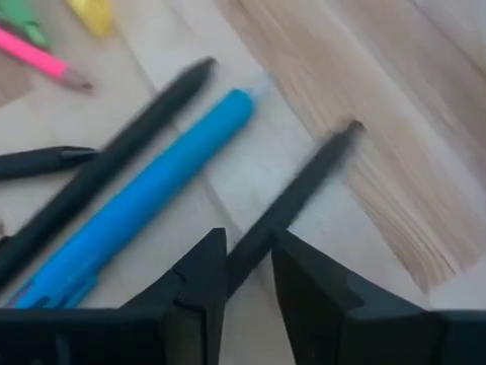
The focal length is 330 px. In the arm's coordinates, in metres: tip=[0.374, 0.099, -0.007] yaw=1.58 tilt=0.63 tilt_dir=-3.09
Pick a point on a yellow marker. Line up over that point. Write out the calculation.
Yellow marker: at (101, 18)
Where the gripper would land: (249, 242)
Gap right in the picture ~ -0.063 m
Gap up in the picture ~ 0.098 m
Picture right, in the arm's axes = (cos(yaw), sin(yaw)) = (cos(1.58), sin(1.58)) = (-0.009, 1.000)
Picture up, in the arm's axes = (-sin(yaw), cos(yaw)) = (-1.000, -0.009)
Move = gap right * picture right + gap up * picture up = -0.063 * (-0.009, 1.000) + 0.098 * (-1.000, -0.009) = (-0.097, -0.064) m
New position = tip + move = (0.374, 0.099) + (-0.097, -0.064) = (0.277, 0.035) m
Length of the move = sqrt((-0.097)**2 + (-0.064)**2) = 0.116 m
Already lined up (within 0.02 m)? 0.116 >= 0.02, so no
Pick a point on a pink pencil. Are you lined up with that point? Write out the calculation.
Pink pencil: at (36, 57)
Where the gripper would land: (249, 242)
Gap right in the picture ~ -0.088 m
Gap up in the picture ~ 0.078 m
Picture right, in the arm's axes = (cos(yaw), sin(yaw)) = (cos(1.58), sin(1.58)) = (-0.009, 1.000)
Picture up, in the arm's axes = (-sin(yaw), cos(yaw)) = (-1.000, -0.009)
Move = gap right * picture right + gap up * picture up = -0.088 * (-0.009, 1.000) + 0.078 * (-1.000, -0.009) = (-0.077, -0.089) m
New position = tip + move = (0.374, 0.099) + (-0.077, -0.089) = (0.297, 0.010) m
Length of the move = sqrt((-0.077)**2 + (-0.089)**2) = 0.118 m
Lined up (within 0.02 m)? 0.118 >= 0.02, so no
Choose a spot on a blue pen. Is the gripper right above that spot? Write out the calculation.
Blue pen: at (61, 284)
Where the gripper would land: (249, 242)
Gap right in the picture ~ -0.061 m
Gap up in the picture ~ -0.014 m
Picture right, in the arm's axes = (cos(yaw), sin(yaw)) = (cos(1.58), sin(1.58)) = (-0.009, 1.000)
Picture up, in the arm's axes = (-sin(yaw), cos(yaw)) = (-1.000, -0.009)
Move = gap right * picture right + gap up * picture up = -0.061 * (-0.009, 1.000) + (-0.014) * (-1.000, -0.009) = (0.015, -0.061) m
New position = tip + move = (0.374, 0.099) + (0.015, -0.061) = (0.389, 0.038) m
Length of the move = sqrt(0.015**2 + (-0.061)**2) = 0.063 m
Lined up (within 0.02 m)? 0.063 >= 0.02, so no
